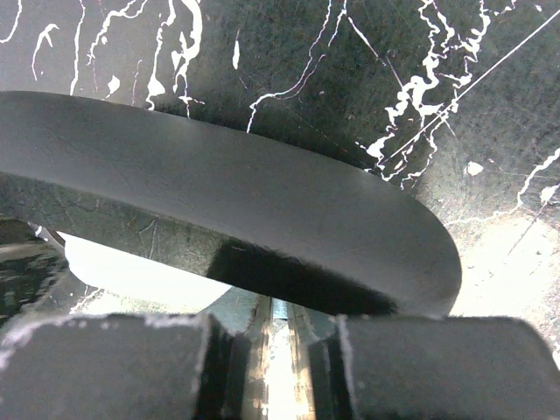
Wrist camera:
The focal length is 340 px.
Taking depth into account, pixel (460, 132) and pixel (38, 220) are 13.5 centimetres apart.
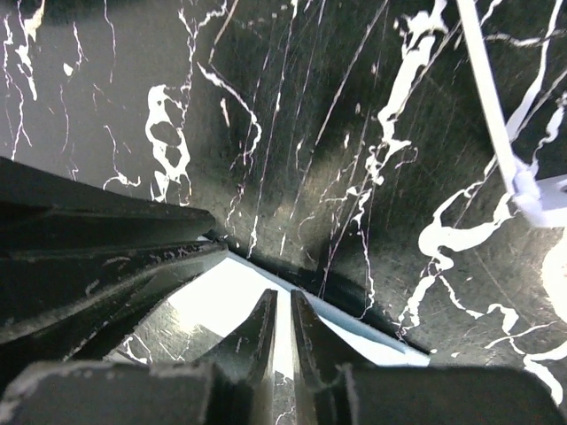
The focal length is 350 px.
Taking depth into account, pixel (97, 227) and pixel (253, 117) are 7.5 centimetres apart.
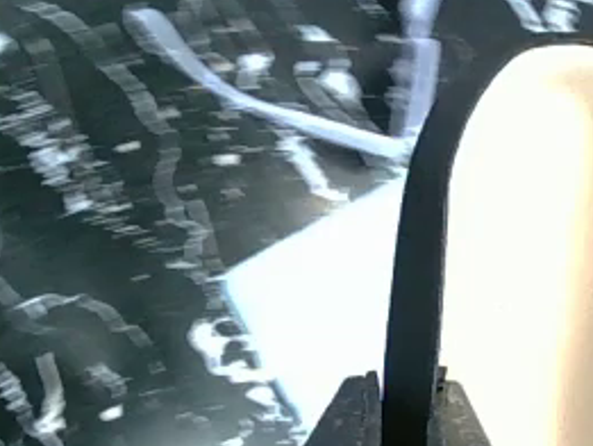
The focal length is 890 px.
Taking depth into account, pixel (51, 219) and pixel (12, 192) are 2.0 centimetres apart.
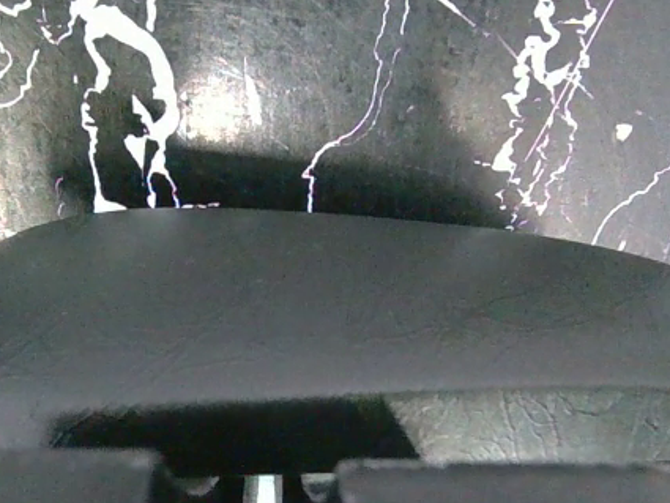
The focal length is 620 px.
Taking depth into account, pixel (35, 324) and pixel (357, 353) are 3.6 centimetres apart.
